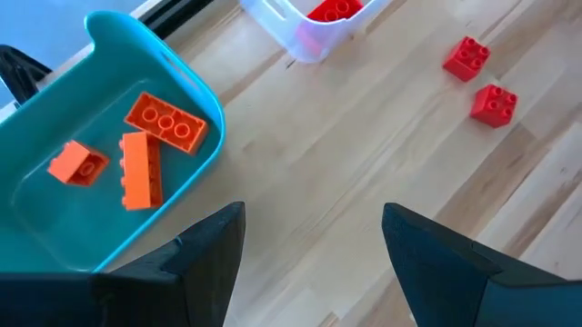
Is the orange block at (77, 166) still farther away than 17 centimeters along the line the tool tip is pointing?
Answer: Nope
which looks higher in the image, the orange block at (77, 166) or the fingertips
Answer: The orange block at (77, 166)
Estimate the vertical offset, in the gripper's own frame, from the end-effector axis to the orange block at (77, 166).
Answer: 2.9 centimeters down
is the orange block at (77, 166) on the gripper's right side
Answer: Nope
